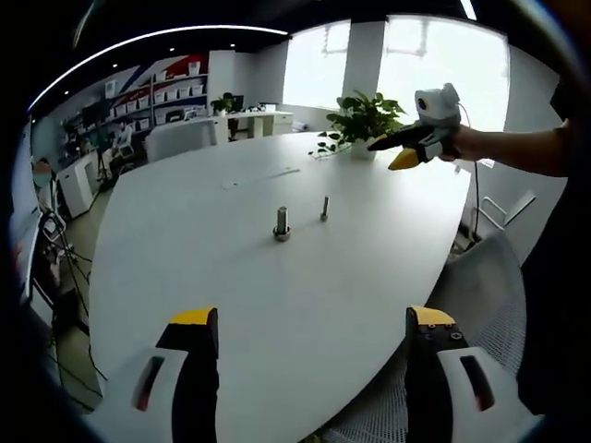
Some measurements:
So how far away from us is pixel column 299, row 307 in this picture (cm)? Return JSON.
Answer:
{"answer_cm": 27.2}
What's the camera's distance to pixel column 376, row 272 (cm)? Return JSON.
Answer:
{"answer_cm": 33.8}
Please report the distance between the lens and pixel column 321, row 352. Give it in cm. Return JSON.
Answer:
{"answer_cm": 21.8}
